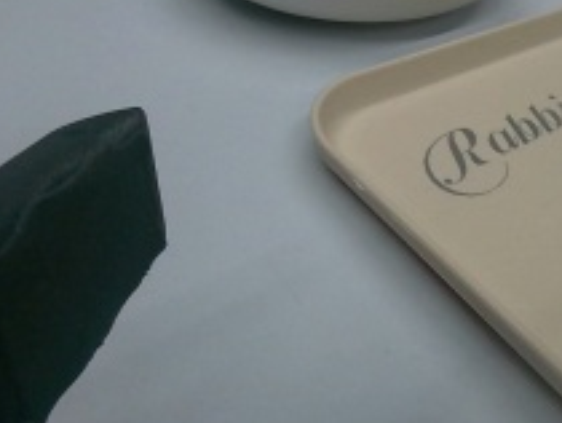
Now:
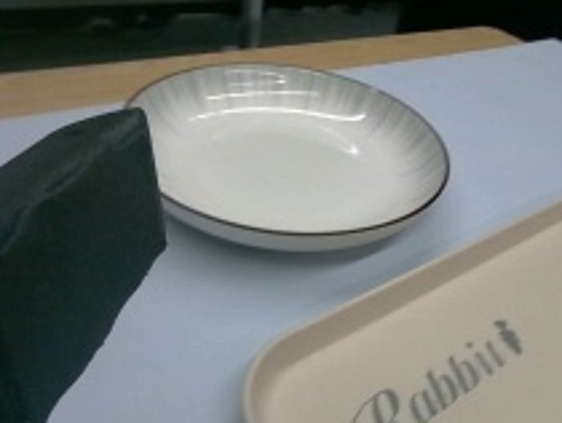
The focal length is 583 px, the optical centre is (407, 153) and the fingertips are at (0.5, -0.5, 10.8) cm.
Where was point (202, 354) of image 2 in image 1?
[271, 100]
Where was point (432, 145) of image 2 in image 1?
out of view
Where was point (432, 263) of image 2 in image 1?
[506, 27]
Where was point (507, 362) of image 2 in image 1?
out of view
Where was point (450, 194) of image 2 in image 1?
out of view
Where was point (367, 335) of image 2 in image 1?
[441, 87]
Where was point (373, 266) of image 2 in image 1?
[445, 36]
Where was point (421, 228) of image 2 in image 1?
[496, 11]
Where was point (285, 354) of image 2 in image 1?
[354, 92]
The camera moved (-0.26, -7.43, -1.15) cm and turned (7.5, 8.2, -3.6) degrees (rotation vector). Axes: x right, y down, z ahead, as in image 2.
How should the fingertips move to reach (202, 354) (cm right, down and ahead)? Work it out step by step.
In image 1: (271, 100)
Lens distortion: small
With the camera's turn undone = (271, 100) rotated by (-7.5, -8.2, 3.6) degrees = (181, 164)
Parallax in y = 164 - 354 = -190 px
Pixels from centre = 164 - 153 = 11 px
Depth = (focal length · move down - pixels from centre · move ahead) / parallax = (583 · (-7.43) - 11 · (-1.15)) / (-190) = (-4331.69 - (-12.65)) / (-190) = -4319.04 / (-190) = 22.7 cm
Right of the camera = (x - centre x) · depth / focal length = (202 - 407) · 22.7 / 583 = -8.0 cm
Down from the camera = (y - centre y) · depth / focal length = (354 - 153) · 22.7 / 583 = 7.8 cm
From the fingertips = (right, down, depth) - fingertips = (-8.0, 7.8, 22.7) - (0.5, -0.5, 10.8) = (-8.5, 8.3, 11.9) cm
Between the fingers? no
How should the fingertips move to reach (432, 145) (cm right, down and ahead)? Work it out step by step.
In image 1: out of view, so can't triangulate
Depth ≈ 35.7 cm
Right of the camera = (x - centre x) · depth / focal length = (432 - 407) · 35.7 / 583 = 1.5 cm
Down from the camera = (y - centre y) · depth / focal length = (145 - 153) · 35.7 / 583 = -0.5 cm
From the fingertips = (right, down, depth) - fingertips = (1.5, -0.5, 35.7) - (0.5, -0.5, 10.8) = (1.0, 0.0, 24.9) cm
Between the fingers? no
